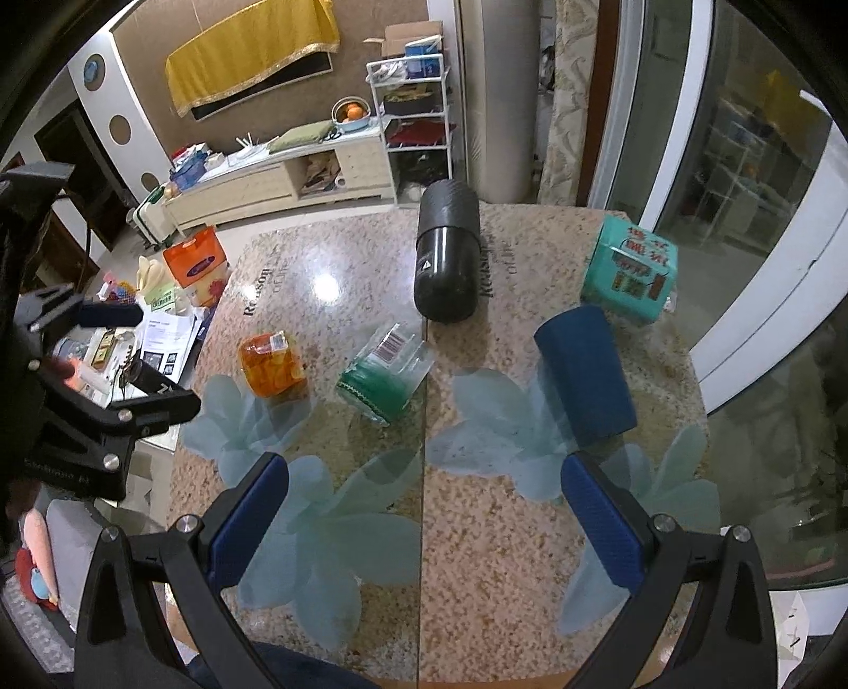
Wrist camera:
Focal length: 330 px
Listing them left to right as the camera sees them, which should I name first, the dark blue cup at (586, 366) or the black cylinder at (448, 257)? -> the black cylinder
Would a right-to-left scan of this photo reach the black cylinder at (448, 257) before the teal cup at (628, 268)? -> no
